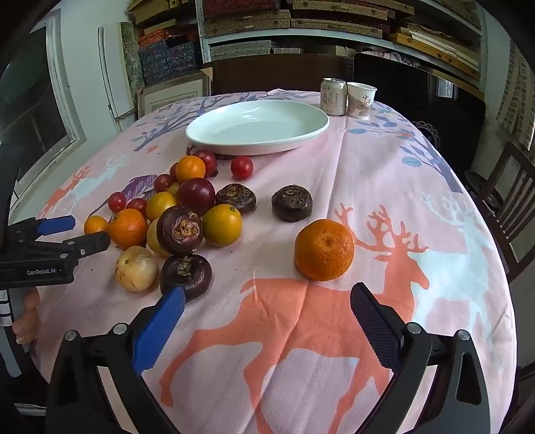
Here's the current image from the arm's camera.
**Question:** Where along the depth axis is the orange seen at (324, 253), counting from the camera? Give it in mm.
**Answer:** 135 mm

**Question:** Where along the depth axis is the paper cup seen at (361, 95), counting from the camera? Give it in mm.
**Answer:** 353 mm

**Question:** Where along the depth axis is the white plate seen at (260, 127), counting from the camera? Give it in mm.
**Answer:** 366 mm

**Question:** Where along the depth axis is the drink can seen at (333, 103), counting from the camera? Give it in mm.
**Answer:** 394 mm

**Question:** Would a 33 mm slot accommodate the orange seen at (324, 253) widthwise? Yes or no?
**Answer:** no

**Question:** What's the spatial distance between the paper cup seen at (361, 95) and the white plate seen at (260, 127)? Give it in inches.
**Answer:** 9.4 in

